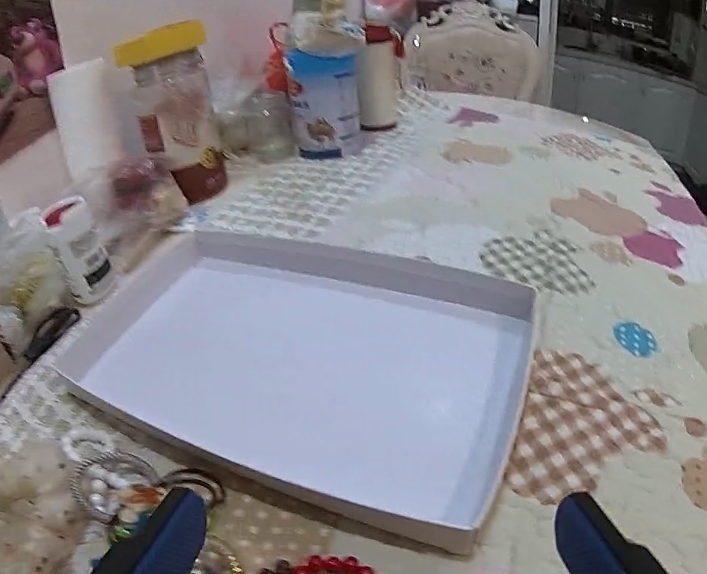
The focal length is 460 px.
At which pixel can you see an empty white shallow box, and how far away, in mm?
=> (321, 379), 315 mm
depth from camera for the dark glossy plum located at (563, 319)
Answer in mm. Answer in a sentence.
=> I'd need a view that shows the dark glossy plum, and this one doesn't.
